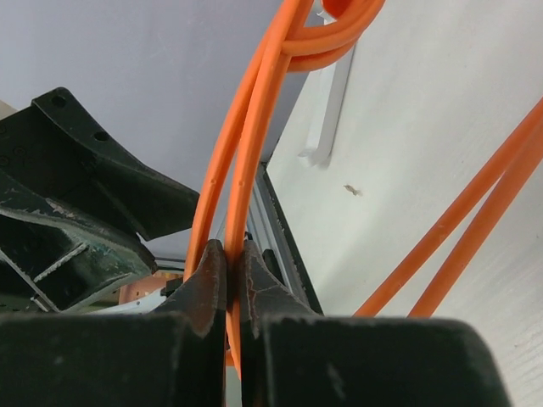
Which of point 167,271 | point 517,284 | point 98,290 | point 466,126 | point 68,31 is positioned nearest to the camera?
point 98,290

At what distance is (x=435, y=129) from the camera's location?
0.311 m

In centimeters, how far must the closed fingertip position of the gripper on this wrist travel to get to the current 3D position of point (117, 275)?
5.5

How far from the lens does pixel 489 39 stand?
27.9 cm

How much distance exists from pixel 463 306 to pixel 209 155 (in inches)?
19.98

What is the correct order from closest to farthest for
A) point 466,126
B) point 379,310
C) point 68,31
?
point 466,126
point 379,310
point 68,31

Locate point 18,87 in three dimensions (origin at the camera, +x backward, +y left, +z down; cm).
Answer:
(-51.4, 37.9, -17.4)

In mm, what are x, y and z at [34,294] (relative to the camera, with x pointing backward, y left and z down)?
(-274, 189, 73)

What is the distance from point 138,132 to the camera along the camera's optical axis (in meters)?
0.612

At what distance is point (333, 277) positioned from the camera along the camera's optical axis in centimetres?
40.8

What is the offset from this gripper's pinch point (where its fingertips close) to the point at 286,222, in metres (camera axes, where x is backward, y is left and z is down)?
(-0.387, -0.035, 0.010)

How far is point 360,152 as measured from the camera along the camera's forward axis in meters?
0.397

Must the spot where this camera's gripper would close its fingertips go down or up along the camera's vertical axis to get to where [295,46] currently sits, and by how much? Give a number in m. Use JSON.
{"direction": "up", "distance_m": 0.062}

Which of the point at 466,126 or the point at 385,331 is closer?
the point at 385,331

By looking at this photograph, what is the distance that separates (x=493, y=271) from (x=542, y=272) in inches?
1.12

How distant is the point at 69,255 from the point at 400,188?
273 mm

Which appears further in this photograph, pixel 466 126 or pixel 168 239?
pixel 168 239

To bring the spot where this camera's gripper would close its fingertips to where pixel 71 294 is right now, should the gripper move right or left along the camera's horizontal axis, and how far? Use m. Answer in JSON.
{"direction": "left", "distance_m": 0.085}

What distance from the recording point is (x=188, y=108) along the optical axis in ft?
1.989

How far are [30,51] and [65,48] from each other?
0.049 metres

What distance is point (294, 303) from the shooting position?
8.5cm

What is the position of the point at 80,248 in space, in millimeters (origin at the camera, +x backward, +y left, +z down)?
(-159, 87, 20)

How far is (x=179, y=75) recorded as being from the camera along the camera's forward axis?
0.566m

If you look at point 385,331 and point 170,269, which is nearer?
point 385,331

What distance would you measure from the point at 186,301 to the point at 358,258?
0.311m

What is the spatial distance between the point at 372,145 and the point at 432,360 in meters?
0.364

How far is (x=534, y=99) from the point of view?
0.245 metres
